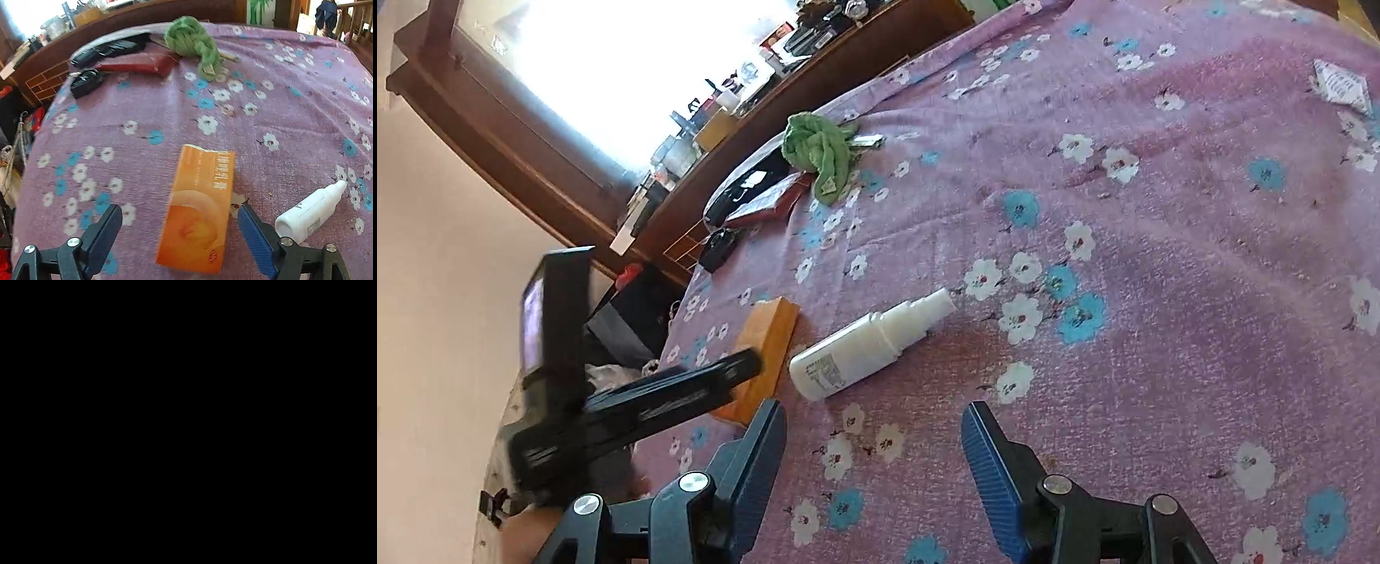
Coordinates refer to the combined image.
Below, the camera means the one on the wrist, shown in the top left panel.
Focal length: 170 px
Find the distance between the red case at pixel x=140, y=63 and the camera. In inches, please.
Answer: 9.7 inches.
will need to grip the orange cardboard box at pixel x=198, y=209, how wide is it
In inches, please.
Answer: 1.8 inches.
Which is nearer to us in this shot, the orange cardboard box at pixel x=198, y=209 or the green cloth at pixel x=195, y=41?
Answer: The orange cardboard box.
